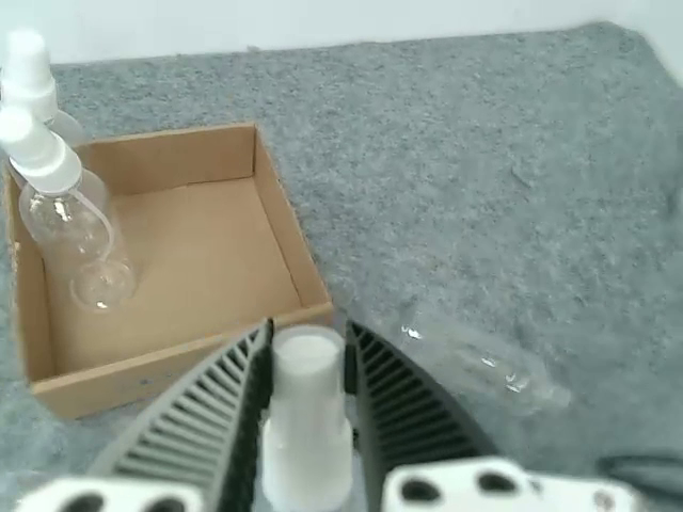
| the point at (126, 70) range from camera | 14.5 inches |
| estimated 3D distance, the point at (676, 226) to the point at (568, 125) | 4.4 inches |
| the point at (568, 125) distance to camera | 15.5 inches |
